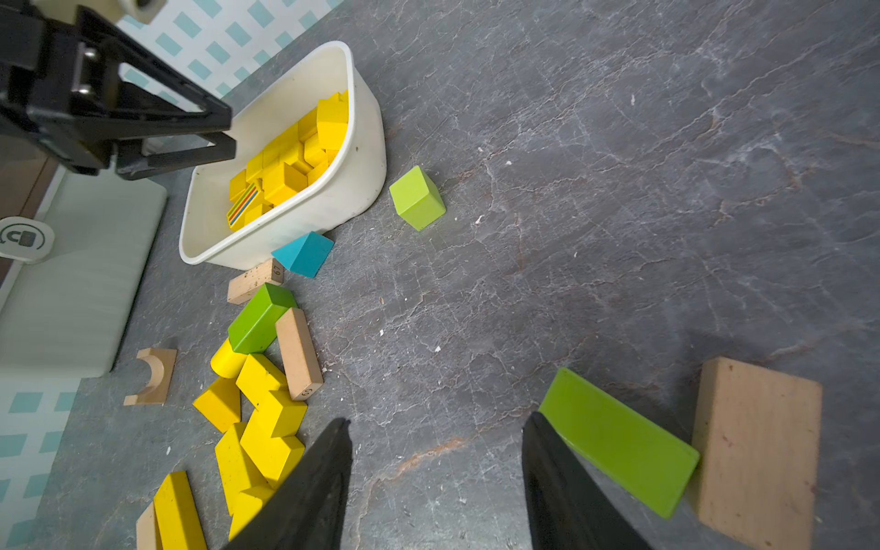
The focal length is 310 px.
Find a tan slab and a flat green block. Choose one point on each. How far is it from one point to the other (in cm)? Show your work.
Tan slab: pixel (756, 452), depth ≈ 11.6 cm
Flat green block: pixel (618, 442), depth ≈ 13.6 cm
Gap across the image ≈ 4.1 cm
Depth gap = 13.6 - 11.6 = 2.0 cm
Total distance = sqrt(gap across the image^2 + depth gap^2) = sqrt(4.1^2 + 2.0^2) = 4.6 cm
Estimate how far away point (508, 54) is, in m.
0.27
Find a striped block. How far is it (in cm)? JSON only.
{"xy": [242, 205], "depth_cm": 36.3}
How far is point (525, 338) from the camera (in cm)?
19.5
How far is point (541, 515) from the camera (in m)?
0.08
